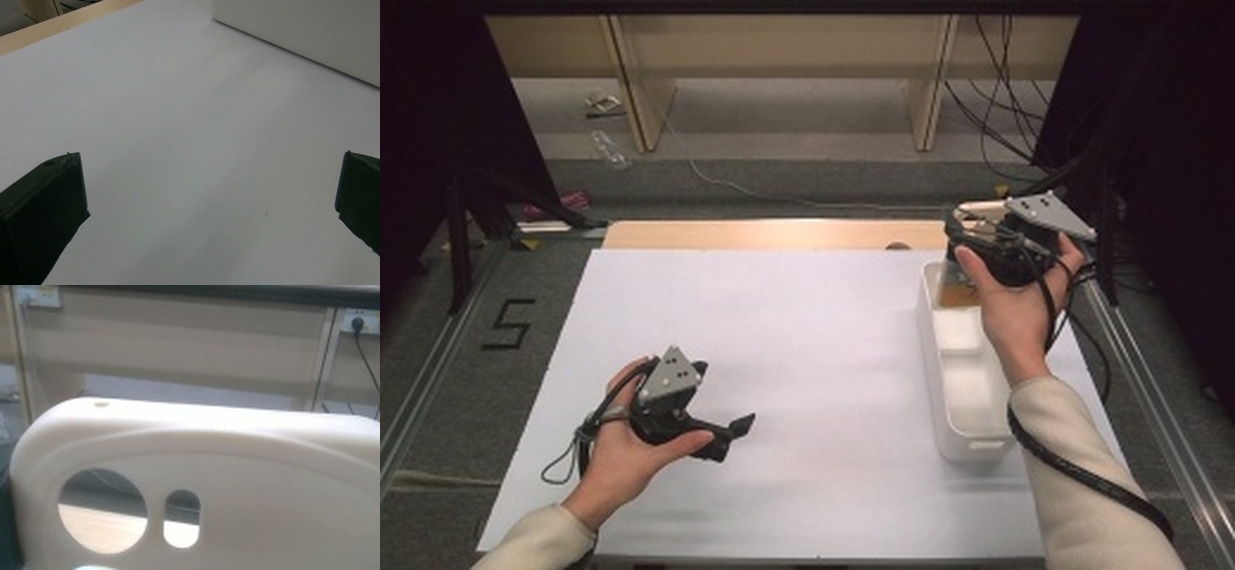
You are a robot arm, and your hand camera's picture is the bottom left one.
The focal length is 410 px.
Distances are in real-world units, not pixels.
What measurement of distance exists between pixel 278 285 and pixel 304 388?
1.573 ft

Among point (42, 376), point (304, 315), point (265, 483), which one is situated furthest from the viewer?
point (42, 376)

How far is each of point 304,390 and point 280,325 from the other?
0.854 ft

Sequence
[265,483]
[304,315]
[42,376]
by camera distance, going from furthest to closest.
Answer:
[42,376], [304,315], [265,483]

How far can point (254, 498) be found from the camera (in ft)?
0.246

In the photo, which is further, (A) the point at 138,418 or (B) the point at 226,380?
(B) the point at 226,380

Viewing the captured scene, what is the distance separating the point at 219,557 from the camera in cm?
7.9

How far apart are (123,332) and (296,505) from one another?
1556mm

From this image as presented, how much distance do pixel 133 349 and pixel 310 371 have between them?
2.195 ft

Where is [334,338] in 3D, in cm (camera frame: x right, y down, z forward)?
(48.1, -30.0, 139.9)

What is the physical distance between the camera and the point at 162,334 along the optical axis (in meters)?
1.537

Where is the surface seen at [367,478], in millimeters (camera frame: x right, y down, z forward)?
(31, 9, 73)

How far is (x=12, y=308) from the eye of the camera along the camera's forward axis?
5.084ft

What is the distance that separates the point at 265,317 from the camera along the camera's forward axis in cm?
144.2

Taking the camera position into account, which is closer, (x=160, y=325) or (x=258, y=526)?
(x=258, y=526)

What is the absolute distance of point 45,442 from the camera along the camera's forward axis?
0.250ft

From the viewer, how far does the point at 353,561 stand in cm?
7.7

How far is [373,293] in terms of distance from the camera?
1161 millimetres

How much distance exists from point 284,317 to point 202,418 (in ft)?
4.731

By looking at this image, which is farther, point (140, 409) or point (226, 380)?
point (226, 380)

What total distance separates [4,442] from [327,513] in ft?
6.159

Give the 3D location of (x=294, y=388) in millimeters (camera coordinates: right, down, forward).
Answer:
(386, -144, 1533)

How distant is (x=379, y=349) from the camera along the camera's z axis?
4.549 feet
